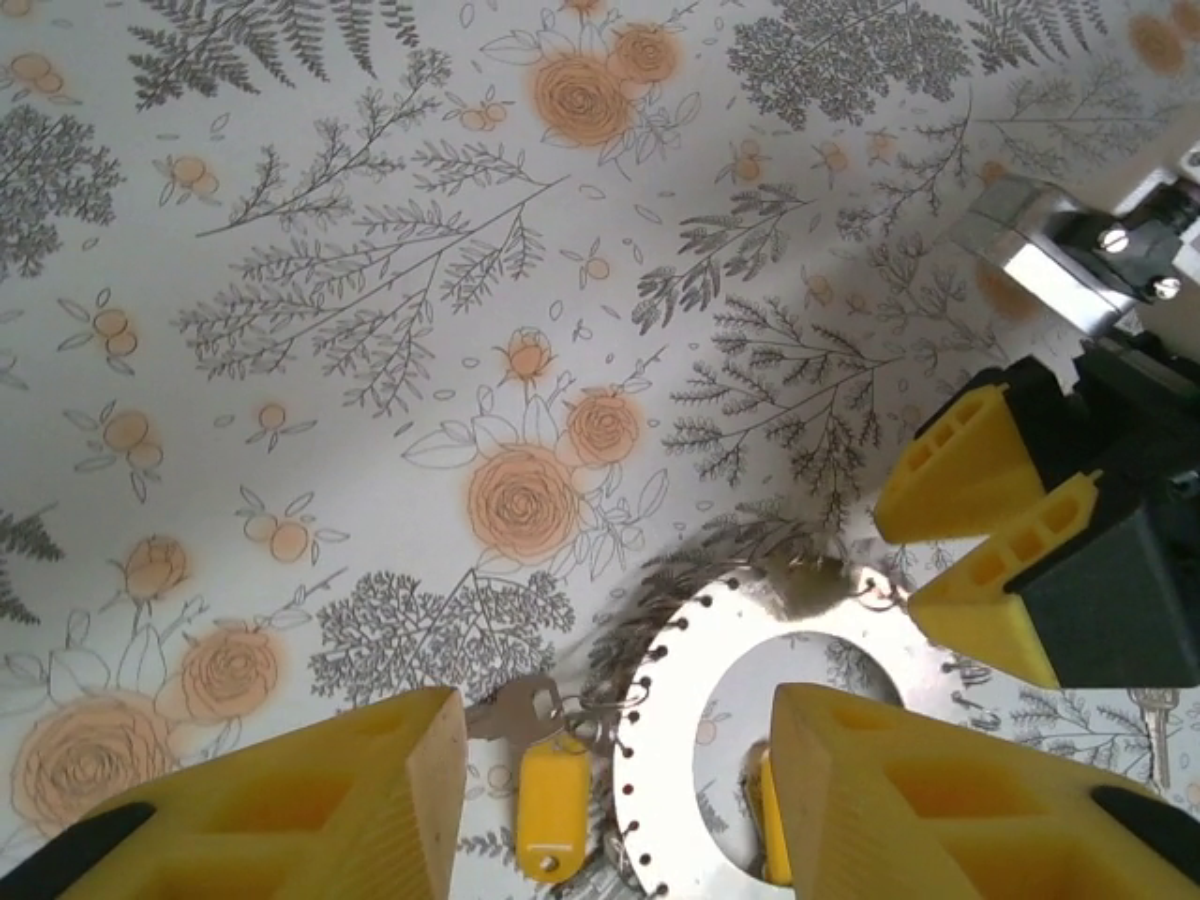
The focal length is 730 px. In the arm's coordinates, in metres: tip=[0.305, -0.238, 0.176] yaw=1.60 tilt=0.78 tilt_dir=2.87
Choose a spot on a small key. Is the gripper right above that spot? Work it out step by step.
Small key: at (510, 720)
Where the gripper would land: (483, 687)
Gap right in the image ≈ 0.010 m
Gap up in the image ≈ -0.010 m
Image right, in the arm's axes = (cos(yaw), sin(yaw)) = (cos(1.60), sin(1.60)) = (-0.029, 1.000)
Image up, in the arm's axes = (-sin(yaw), cos(yaw)) = (-1.000, -0.029)
Move = gap right × image right + gap up × image up = 0.010 × (-0.029, 1.000) + (-0.010) × (-1.000, -0.029) = (0.010, 0.010) m
Target = tip + move = (0.305, -0.238) + (0.010, 0.010) = (0.315, -0.228) m
Length of the move = √(0.010² + 0.010²) = 0.014 m
Lined up (within 0.02 m)? 0.014 < 0.02, so yes
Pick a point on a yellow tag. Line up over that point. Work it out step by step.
Yellow tag: at (555, 767)
Where the gripper would land: (483, 687)
Gap right in the image ≈ 0.022 m
Gap up in the image ≈ -0.025 m
Image right, in the arm's axes = (cos(yaw), sin(yaw)) = (cos(1.60), sin(1.60)) = (-0.029, 1.000)
Image up, in the arm's axes = (-sin(yaw), cos(yaw)) = (-1.000, -0.029)
Move = gap right × image right + gap up × image up = 0.022 × (-0.029, 1.000) + (-0.025) × (-1.000, -0.029) = (0.024, 0.023) m
Target = tip + move = (0.305, -0.238) + (0.024, 0.023) = (0.329, -0.215) m
Length of the move = √(0.024² + 0.023²) = 0.033 m
Lined up already (within 0.02 m)? 0.033 ≥ 0.02, so no
